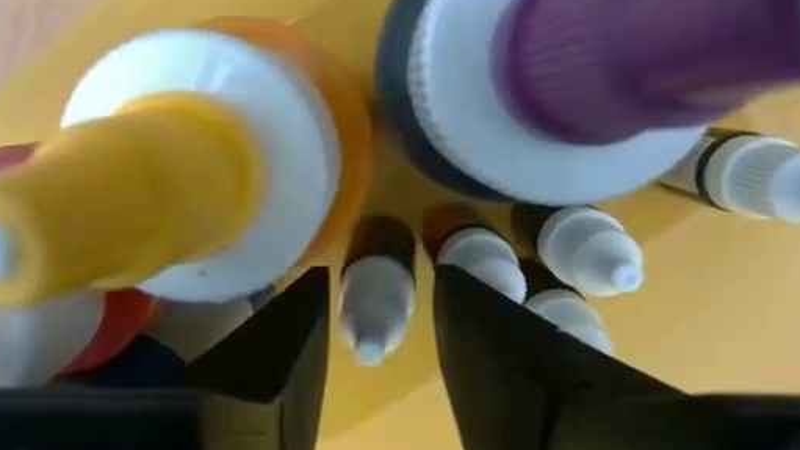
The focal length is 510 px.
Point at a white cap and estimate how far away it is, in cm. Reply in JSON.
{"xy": [590, 253], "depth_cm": 10.8}
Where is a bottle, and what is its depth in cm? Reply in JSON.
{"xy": [747, 173], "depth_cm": 10.7}
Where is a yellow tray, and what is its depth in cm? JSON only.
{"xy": [722, 328], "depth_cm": 14.8}
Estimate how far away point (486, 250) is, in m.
0.120
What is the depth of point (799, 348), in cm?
14.8
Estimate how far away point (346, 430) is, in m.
0.162
